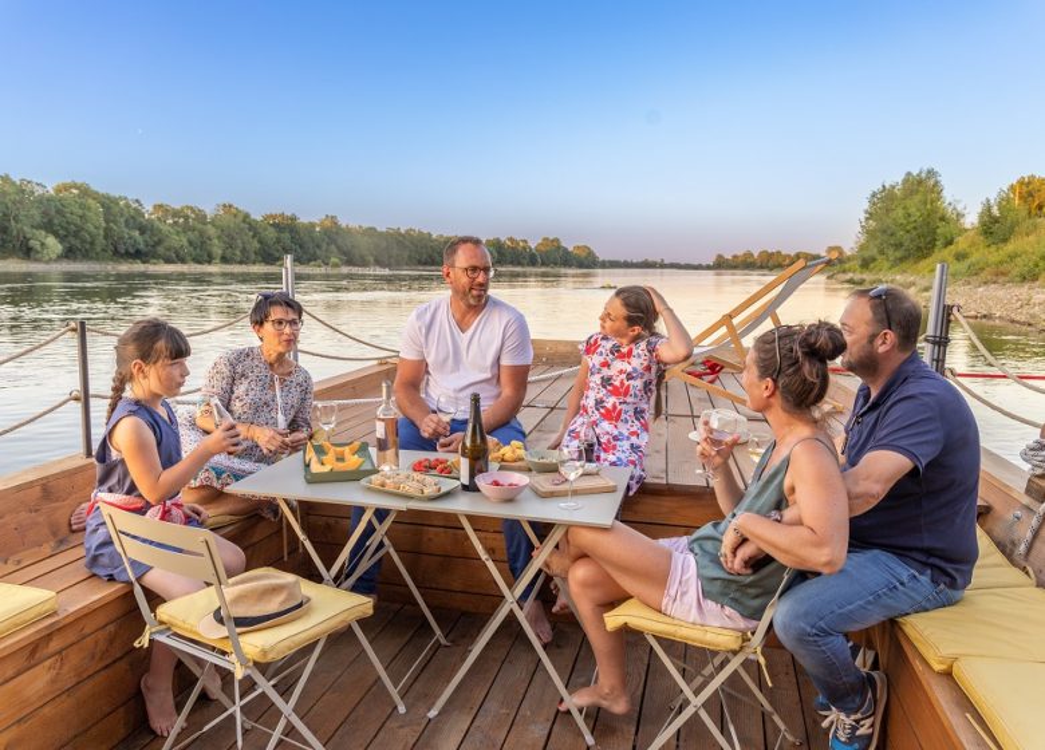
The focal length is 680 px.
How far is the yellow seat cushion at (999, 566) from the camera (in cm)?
199.6
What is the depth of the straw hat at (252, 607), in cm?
169.9
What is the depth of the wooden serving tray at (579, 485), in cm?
194.5
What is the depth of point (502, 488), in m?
1.845
